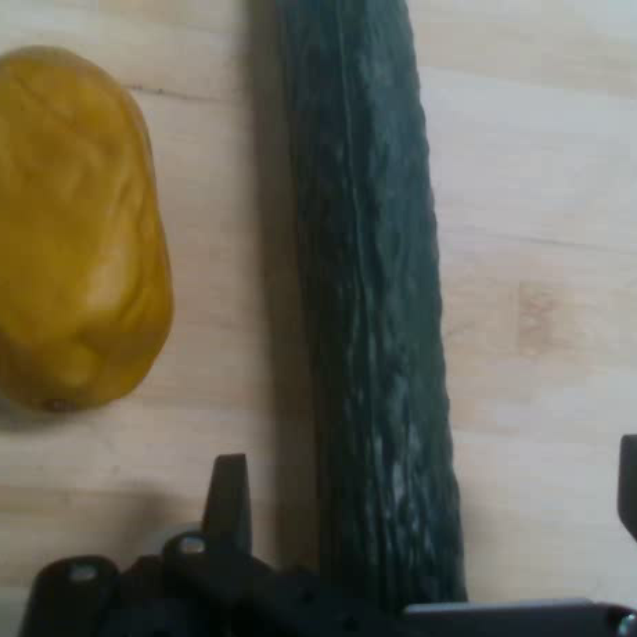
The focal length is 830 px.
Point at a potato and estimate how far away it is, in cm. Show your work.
Location: (49, 230)
Edge pixels: (21, 49), (77, 410)
Size in pixels = sqrt((77 - 21)^2 + (410 - 49)^2) = 365 px
Actual size ≈ 8.4 cm
Depth = focal length * actual size / size in pixels = 830 * 8.4 / 365 = 19.1 cm
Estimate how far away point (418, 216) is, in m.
0.214
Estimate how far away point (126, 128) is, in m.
0.192
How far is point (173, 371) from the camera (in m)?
0.229
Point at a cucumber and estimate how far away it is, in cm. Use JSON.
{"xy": [366, 279], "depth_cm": 20.7}
